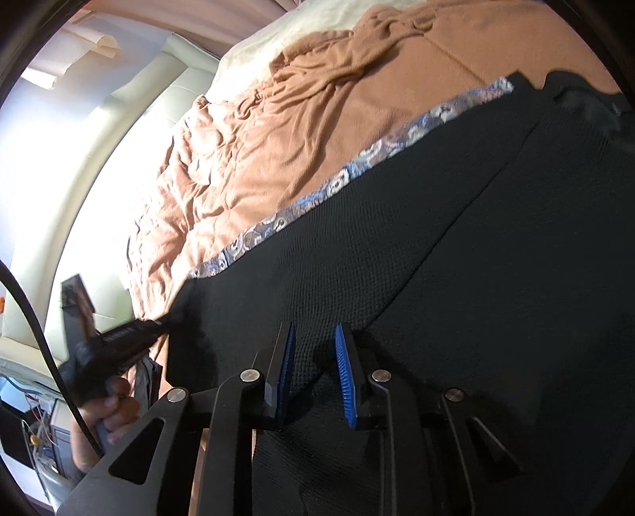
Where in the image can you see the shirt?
(457, 246)

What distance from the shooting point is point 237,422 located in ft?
0.18

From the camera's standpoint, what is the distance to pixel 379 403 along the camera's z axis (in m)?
0.07

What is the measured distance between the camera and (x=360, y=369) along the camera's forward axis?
3.16 inches

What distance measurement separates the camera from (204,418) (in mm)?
61

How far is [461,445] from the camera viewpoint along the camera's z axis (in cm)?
4.3

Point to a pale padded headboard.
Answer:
(119,139)

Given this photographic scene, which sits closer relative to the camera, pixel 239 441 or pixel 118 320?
pixel 239 441

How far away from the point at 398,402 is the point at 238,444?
0.04 meters

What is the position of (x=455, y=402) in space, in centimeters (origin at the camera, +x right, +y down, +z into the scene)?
(4.3, 4.2, 5.9)

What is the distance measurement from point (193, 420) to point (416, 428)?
64mm

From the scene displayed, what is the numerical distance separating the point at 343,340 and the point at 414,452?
0.06 m

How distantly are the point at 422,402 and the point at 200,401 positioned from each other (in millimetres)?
70

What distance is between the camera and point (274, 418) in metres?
0.06

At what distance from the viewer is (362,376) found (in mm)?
76

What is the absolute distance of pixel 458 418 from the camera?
0.05m

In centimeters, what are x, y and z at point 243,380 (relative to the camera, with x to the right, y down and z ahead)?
(-2.2, 3.7, 7.3)
